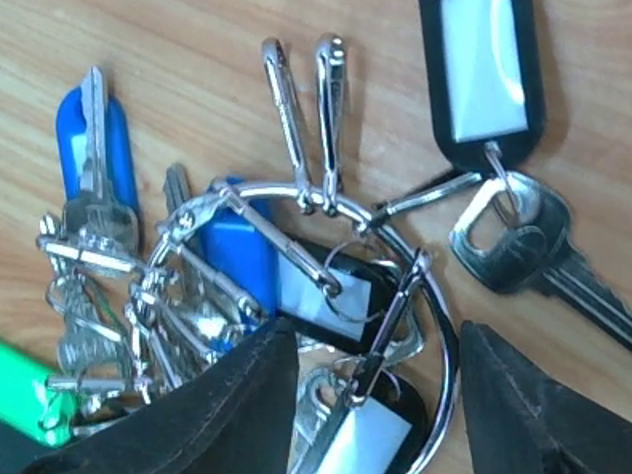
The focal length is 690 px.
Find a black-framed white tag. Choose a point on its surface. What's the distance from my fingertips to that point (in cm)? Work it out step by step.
Where the fingertips would meet: pixel (362, 337), depth ≈ 14.9 cm
Black-framed white tag: pixel (484, 66), depth ≈ 13.2 cm
Forward = object depth - fingertip depth = 13.2 - 14.9 = -1.7 cm
Right of the fingertips ≈ 2.4 cm
Down from the fingertips ≈ -5.4 cm
Distance = √(forward² + right² + down²) = √((-1.7)² + 2.4² + (-5.4)²) = 6.1 cm
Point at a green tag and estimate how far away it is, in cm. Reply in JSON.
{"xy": [4, 377], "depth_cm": 20.1}
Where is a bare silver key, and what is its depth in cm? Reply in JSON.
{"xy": [530, 258], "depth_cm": 14.0}
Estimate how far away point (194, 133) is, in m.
0.168
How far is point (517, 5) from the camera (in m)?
0.130
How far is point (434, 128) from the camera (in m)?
0.140
